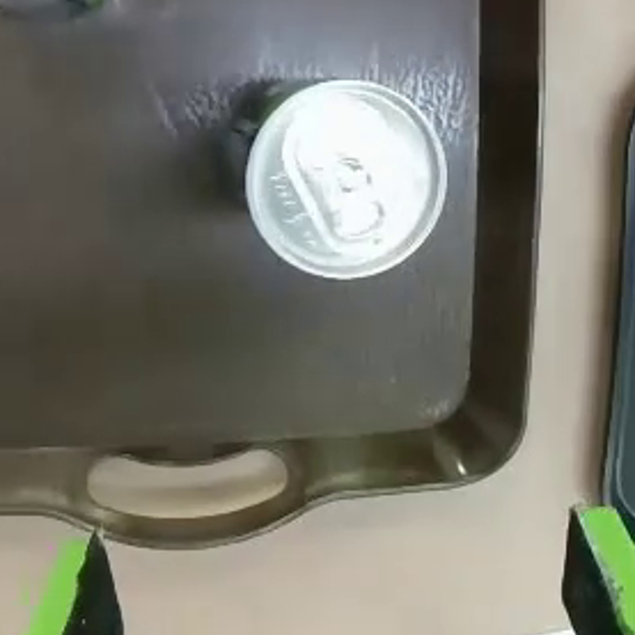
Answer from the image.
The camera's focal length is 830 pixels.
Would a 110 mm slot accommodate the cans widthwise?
Yes

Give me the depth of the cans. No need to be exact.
Approximately 213 mm

